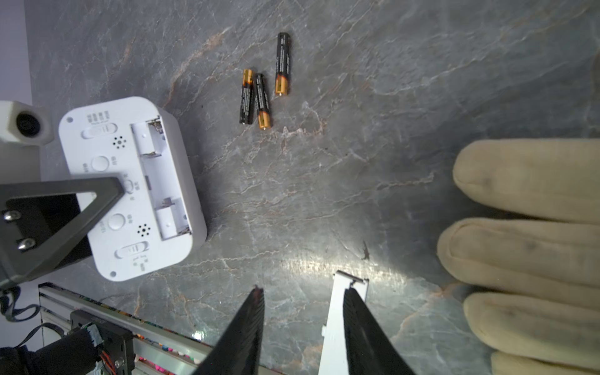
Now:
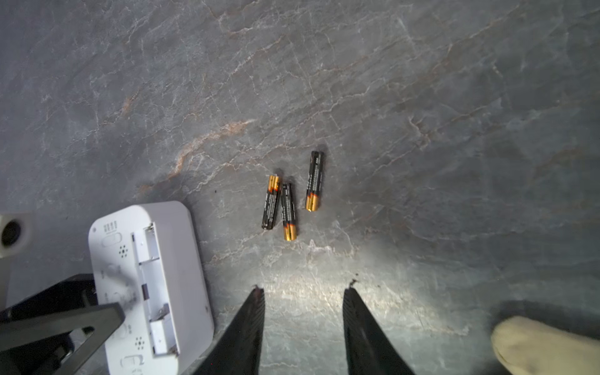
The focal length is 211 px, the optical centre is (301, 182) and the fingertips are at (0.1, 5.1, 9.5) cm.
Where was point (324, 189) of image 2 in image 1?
[292, 73]
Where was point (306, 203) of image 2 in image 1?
[276, 86]
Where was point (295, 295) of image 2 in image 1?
[275, 184]
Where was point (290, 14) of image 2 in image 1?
out of view
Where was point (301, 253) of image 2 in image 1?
[276, 142]
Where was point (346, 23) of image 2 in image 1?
out of view
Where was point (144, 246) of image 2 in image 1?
[148, 139]
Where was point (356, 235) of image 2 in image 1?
[323, 110]
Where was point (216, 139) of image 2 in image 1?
[200, 57]
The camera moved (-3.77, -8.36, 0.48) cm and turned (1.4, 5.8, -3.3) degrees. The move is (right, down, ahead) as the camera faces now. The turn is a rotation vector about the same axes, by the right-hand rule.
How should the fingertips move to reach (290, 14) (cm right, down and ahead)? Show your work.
Match in image 1: out of view, so can't triangulate
Estimated depth ≈ 17.8 cm
Right of the camera ≈ -1.0 cm
Down from the camera ≈ -13.2 cm
From the fingertips = (right, down, depth) - fingertips = (-1.0, -13.2, 17.8) - (0.1, 5.1, 9.5) = (-1.1, -18.3, 8.3) cm
Between the fingers? no
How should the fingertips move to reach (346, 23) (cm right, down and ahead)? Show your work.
Match in image 1: out of view, so can't triangulate
Estimated depth ≈ 16.1 cm
Right of the camera ≈ 3.4 cm
Down from the camera ≈ -11.3 cm
From the fingertips = (right, down, depth) - fingertips = (3.4, -11.3, 16.1) - (0.1, 5.1, 9.5) = (3.3, -16.4, 6.6) cm
Between the fingers? no
